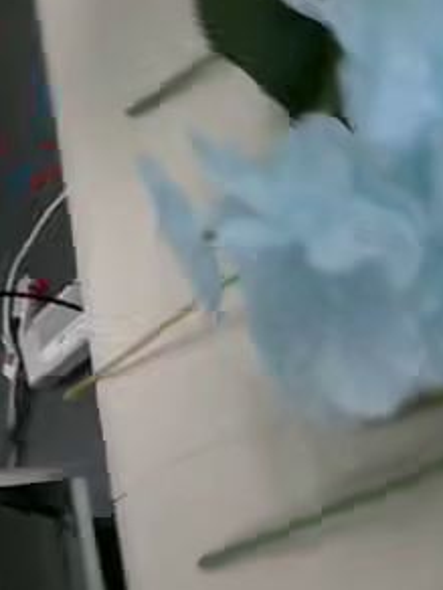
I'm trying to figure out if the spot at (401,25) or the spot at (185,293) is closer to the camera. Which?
spot at (401,25)
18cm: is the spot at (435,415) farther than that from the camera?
yes
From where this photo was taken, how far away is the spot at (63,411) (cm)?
163.0
